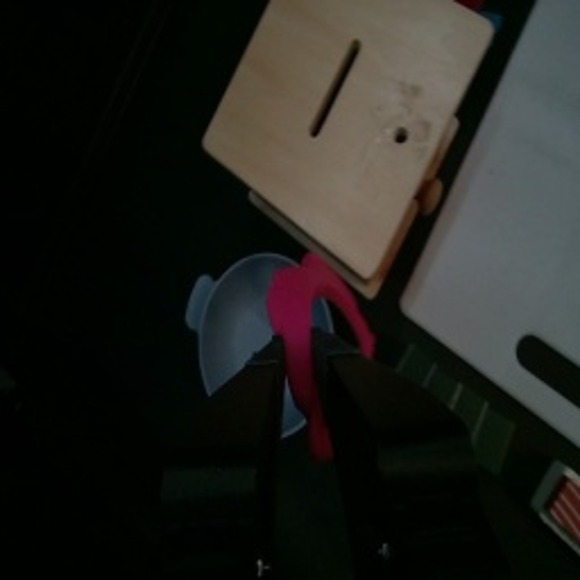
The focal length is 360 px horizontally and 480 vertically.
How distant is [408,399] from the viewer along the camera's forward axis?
85mm

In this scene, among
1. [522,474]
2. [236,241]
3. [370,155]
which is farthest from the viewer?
[236,241]

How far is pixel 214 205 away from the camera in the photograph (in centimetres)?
37.8

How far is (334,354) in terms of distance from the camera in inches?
4.57

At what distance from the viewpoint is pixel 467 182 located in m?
0.314

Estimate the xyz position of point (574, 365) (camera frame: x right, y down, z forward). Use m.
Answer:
(0.228, 0.045, 0.280)

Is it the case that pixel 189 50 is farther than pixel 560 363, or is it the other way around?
pixel 189 50

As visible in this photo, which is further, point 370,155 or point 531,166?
point 531,166

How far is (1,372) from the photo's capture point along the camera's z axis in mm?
427

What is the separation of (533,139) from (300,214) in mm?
221

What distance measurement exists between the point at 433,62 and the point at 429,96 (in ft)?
0.058

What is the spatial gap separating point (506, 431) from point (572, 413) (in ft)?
0.200

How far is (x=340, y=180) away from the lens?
23.9 centimetres

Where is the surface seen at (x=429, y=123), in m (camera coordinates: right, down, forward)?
(0.090, -0.081, 0.227)

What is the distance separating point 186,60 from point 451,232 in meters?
0.323

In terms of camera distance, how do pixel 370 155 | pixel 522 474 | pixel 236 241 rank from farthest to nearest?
1. pixel 236 241
2. pixel 522 474
3. pixel 370 155

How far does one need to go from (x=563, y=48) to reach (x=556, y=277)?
0.152 metres

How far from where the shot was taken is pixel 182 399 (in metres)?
0.367

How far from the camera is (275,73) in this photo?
0.258 m

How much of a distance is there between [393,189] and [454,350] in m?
0.137

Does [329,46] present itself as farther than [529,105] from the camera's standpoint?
No

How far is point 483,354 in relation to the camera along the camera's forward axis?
298 mm

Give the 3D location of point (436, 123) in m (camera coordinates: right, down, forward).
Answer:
(0.094, -0.081, 0.226)
